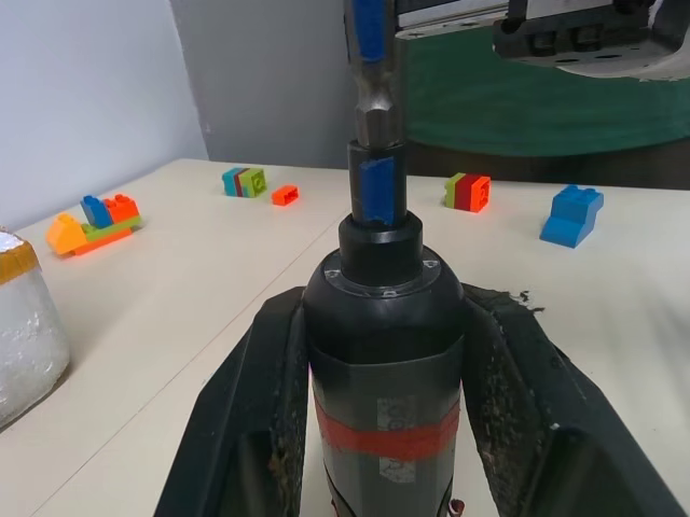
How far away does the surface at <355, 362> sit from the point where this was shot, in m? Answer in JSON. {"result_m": 0.077}
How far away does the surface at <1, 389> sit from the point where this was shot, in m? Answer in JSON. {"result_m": 0.247}
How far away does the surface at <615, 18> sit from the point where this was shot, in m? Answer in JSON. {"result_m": 0.091}
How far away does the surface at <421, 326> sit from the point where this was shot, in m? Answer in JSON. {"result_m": 0.075}
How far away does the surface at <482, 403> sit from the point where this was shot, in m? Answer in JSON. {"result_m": 0.077}
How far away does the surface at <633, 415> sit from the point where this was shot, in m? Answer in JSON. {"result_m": 0.222}
